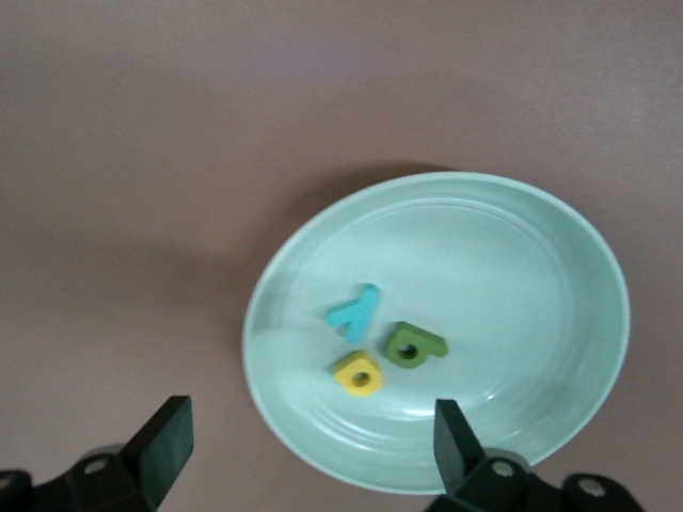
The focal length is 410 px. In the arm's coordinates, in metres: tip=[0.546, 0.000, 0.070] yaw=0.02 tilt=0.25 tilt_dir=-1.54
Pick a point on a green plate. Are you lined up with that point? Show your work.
Green plate: pixel (482, 260)
Where the gripper would land: (322, 320)
Gap right in the image: about 0.086 m
Gap up in the image: about 0.034 m
Image right, in the arm's axes = (cos(yaw), sin(yaw)) = (cos(0.02), sin(0.02)) = (1.000, 0.020)
Image up, in the arm's axes = (-sin(yaw), cos(yaw)) = (-0.020, 1.000)
Move = gap right * image right + gap up * image up = 0.086 * (1.000, 0.020) + 0.034 * (-0.020, 1.000) = (0.085, 0.036) m
New position = tip + move = (0.546, 0.000) + (0.085, 0.036) = (0.631, 0.036) m
Distance to move = sqrt(0.085^2 + 0.036^2) = 0.092 m
Lined up (within 0.02 m)? 0.092 >= 0.02, so no
